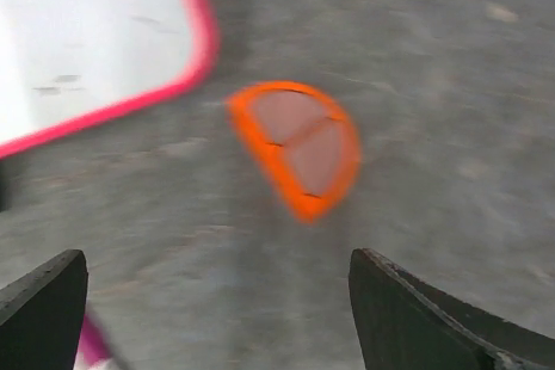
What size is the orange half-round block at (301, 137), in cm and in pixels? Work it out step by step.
True size ≈ 6.1 cm
Edge pixels: (264, 84), (343, 197)
Size in pixels = √((343 - 264)² + (197 - 84)²) = 138 px
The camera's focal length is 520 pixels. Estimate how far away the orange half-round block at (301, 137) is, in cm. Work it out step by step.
Distance from the camera = focal length · true size / size in pixels = 520 · 6.1 / 138 = 23.0 cm
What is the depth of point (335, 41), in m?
0.26
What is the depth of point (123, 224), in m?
0.26
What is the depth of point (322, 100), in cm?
22.5
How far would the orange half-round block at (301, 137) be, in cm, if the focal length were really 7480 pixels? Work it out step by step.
Distance from the camera = focal length · true size / size in pixels = 7480 · 6.1 / 138 = 330.6 cm
